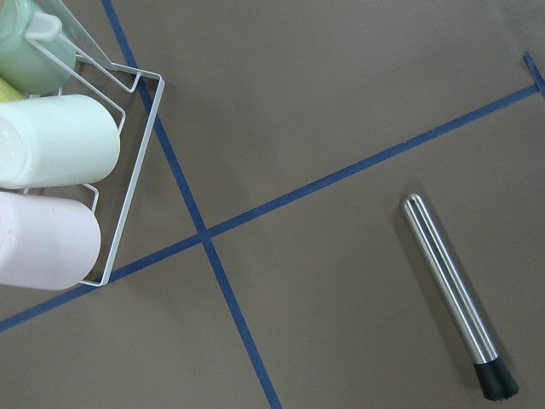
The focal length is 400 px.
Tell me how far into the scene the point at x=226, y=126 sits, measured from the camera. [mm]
Around 424 mm

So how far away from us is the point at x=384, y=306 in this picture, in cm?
Around 40.1 cm

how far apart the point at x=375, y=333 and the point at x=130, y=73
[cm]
Around 37.4 cm

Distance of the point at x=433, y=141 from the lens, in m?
Around 0.422 m

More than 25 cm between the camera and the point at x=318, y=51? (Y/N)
Y

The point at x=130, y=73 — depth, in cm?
Around 42.8 cm

